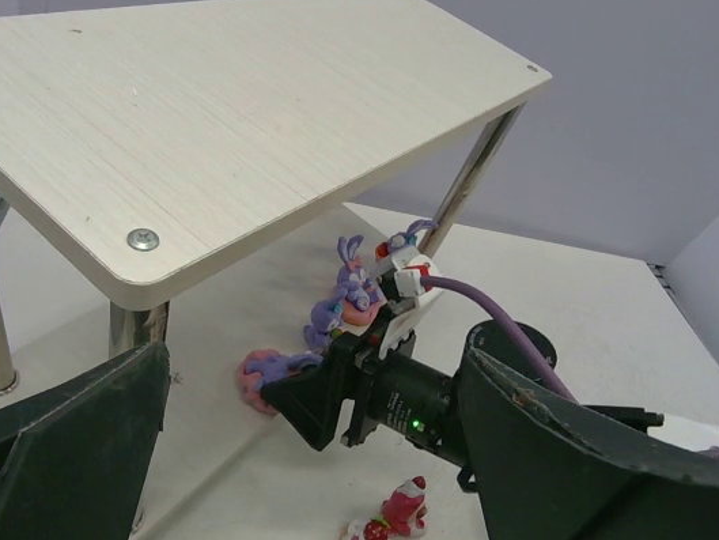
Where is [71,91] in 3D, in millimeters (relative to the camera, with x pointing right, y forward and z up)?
(-140, 255, 87)

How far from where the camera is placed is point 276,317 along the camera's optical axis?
575mm

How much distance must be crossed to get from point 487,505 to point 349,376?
274 mm

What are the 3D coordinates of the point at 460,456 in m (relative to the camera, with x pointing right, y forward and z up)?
(0.071, 0.373, -0.131)

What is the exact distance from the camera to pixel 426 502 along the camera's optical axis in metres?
0.55

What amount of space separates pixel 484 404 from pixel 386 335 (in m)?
0.27

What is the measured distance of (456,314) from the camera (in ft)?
2.56

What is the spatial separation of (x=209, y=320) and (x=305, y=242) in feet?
0.60

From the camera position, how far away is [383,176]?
31.6 centimetres

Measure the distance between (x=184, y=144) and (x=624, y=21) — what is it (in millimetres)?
734

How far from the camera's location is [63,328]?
47.5 centimetres

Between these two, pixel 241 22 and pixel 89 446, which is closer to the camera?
pixel 89 446

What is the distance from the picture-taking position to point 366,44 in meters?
0.43

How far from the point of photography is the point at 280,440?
54.3 cm

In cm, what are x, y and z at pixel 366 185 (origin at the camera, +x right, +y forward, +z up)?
(0.4, 30.2, 4.7)

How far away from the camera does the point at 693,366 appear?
895mm

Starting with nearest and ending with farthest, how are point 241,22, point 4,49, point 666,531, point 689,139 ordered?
point 666,531
point 4,49
point 241,22
point 689,139

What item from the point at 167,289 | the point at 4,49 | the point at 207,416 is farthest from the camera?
the point at 207,416

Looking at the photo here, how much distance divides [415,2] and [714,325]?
84.1 centimetres

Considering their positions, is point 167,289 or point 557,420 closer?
point 557,420

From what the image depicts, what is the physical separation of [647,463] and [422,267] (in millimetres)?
312

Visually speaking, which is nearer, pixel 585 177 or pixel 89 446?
pixel 89 446

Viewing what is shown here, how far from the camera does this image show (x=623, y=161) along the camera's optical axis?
935 mm
